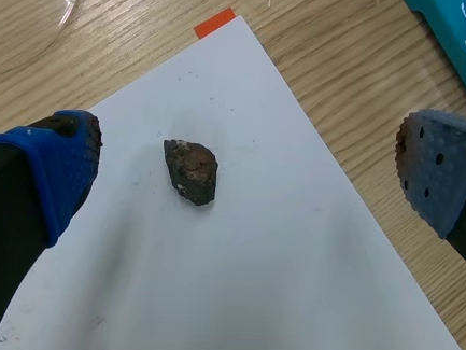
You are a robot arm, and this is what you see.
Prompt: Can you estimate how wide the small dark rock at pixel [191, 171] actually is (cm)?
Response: Approx. 1.8 cm.

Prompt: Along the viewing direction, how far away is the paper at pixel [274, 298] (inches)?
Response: Approx. 7.0 in.

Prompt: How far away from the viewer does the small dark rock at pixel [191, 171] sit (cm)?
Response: Approx. 15.8 cm.

